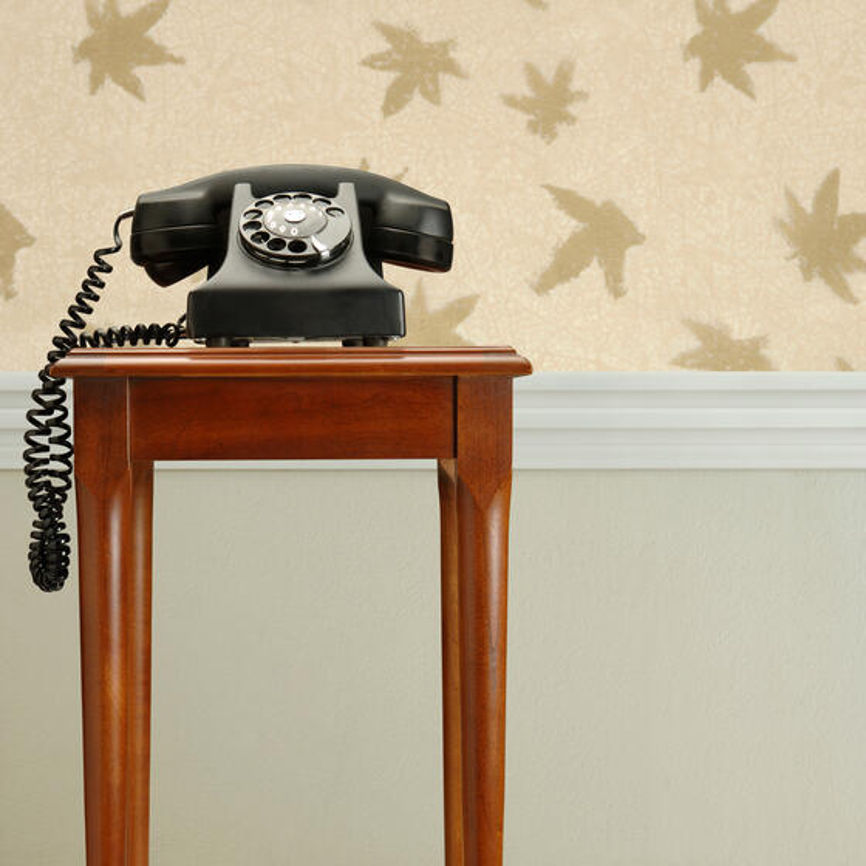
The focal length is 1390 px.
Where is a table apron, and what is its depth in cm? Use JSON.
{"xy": [289, 416], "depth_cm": 94.5}
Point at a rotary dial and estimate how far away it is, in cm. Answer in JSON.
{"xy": [296, 229], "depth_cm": 102.2}
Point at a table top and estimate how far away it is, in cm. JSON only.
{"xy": [288, 362], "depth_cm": 92.7}
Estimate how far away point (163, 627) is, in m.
1.408
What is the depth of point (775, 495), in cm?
141.9
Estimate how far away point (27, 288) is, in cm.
139.8
